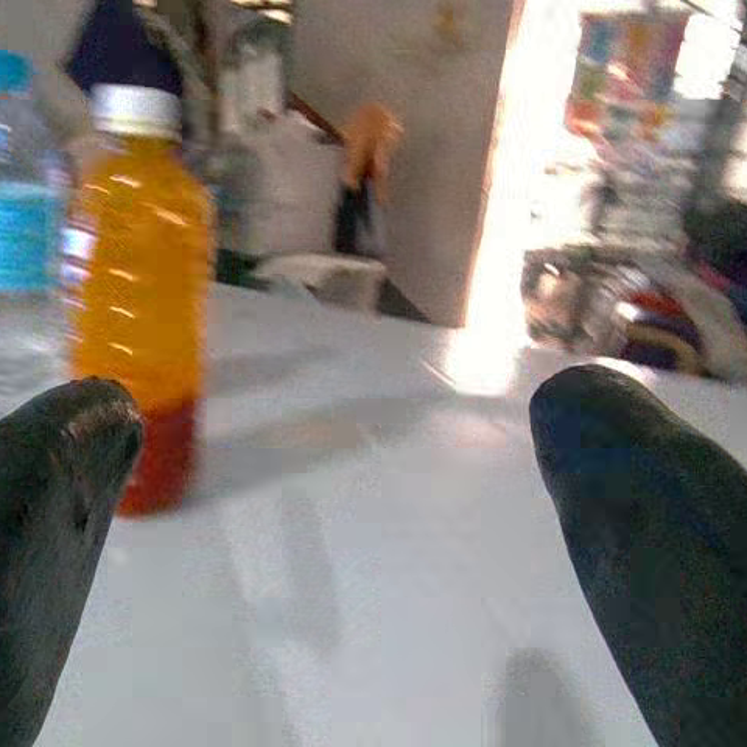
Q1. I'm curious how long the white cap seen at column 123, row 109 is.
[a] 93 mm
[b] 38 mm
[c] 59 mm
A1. [b] 38 mm

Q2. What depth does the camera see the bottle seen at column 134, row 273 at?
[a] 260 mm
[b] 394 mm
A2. [a] 260 mm

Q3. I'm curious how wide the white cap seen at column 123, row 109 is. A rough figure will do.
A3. 18 mm

